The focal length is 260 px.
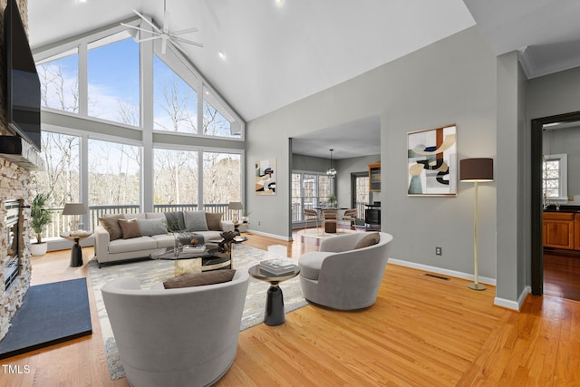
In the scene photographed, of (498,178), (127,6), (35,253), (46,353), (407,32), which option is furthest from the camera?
(127,6)

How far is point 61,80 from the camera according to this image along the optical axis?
5.61 metres

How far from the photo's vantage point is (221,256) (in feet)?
11.7

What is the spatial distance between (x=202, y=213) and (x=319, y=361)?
14.6 feet

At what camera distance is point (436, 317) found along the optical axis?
102 inches

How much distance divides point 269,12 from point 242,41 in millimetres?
1107

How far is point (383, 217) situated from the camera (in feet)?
15.2

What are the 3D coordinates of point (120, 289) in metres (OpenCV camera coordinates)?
(-0.94, 0.53, 1.46)

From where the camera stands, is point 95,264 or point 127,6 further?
point 127,6

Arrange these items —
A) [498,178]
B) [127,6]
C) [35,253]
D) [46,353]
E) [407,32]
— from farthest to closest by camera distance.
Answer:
[127,6] > [35,253] > [407,32] > [498,178] > [46,353]

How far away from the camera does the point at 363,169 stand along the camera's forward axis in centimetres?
1034

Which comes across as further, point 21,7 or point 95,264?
point 95,264

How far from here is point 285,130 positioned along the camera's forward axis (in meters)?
6.73

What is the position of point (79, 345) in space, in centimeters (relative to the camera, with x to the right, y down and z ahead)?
(-171, 123, 215)

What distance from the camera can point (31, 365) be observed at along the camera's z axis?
1.90m

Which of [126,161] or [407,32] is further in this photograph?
[126,161]

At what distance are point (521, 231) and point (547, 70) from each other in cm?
191

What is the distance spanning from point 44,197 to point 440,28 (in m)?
7.49

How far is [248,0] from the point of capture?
484 centimetres

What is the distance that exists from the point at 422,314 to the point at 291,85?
17.0ft

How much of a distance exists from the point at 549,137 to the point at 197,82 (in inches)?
342

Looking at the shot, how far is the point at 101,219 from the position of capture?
4594 millimetres

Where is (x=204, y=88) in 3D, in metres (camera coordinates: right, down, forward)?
(-2.50, -3.07, 7.73)
